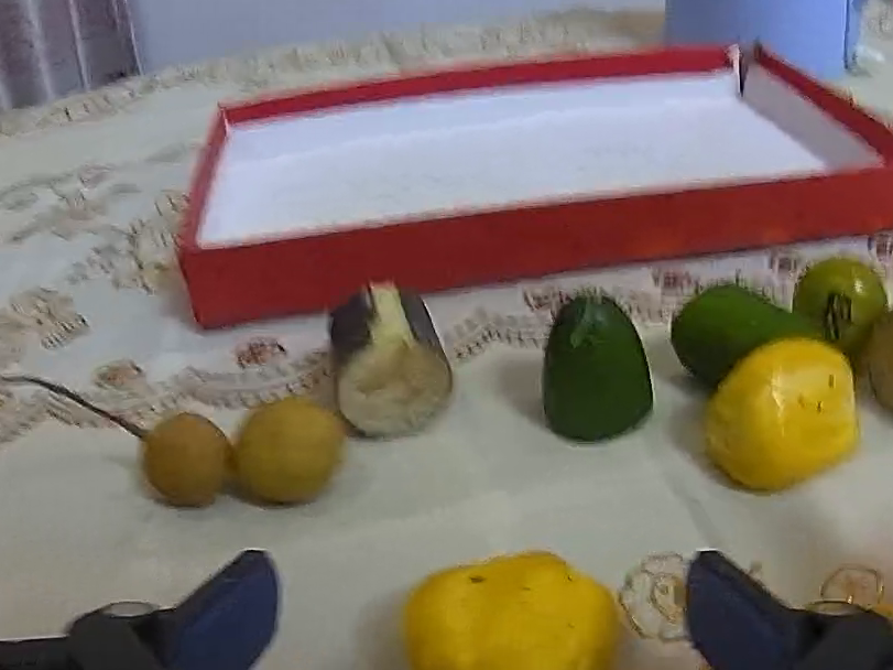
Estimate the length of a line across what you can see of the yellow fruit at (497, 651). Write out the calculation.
Physical span ≈ 4.3 cm
Opposite edges: (408, 664), (620, 634)
Span in pixels = sqrt((620 - 408)^2 + (664 - 634)^2) = 214 px
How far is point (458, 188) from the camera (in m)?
0.384
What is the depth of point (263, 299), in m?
0.293
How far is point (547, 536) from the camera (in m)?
0.207
